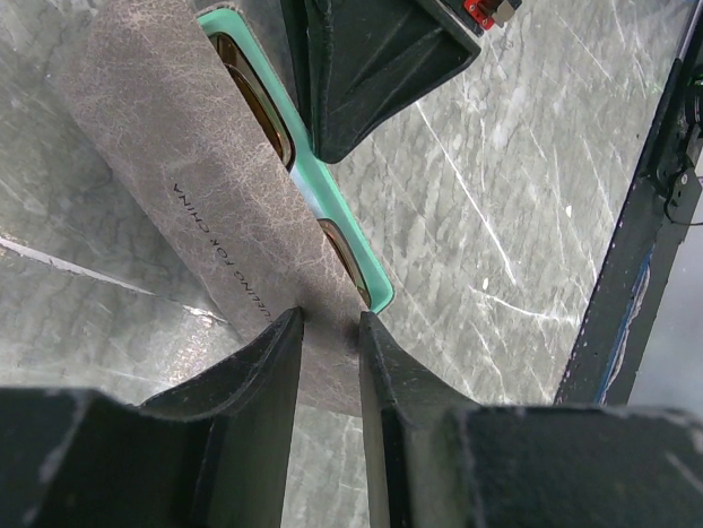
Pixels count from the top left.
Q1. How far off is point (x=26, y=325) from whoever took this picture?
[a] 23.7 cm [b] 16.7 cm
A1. [b]

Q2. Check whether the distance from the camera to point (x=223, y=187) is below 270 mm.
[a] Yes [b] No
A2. [a]

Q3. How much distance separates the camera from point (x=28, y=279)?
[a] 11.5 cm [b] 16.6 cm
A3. [b]

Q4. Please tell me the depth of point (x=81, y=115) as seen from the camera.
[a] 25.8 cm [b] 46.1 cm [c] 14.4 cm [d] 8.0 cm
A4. [c]

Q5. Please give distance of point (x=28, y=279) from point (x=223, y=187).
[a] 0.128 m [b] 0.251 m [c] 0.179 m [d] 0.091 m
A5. [d]

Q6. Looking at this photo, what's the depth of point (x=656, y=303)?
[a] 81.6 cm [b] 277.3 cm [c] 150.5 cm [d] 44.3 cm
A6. [d]

